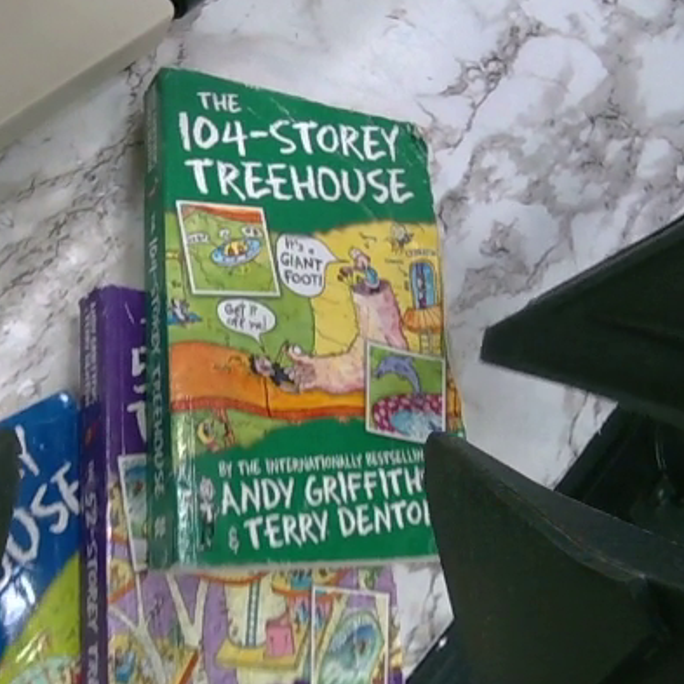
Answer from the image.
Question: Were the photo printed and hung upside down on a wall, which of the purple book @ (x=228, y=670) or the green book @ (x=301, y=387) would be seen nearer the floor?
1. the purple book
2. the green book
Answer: 2.

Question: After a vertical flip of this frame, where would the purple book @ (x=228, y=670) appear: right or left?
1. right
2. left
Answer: 2.

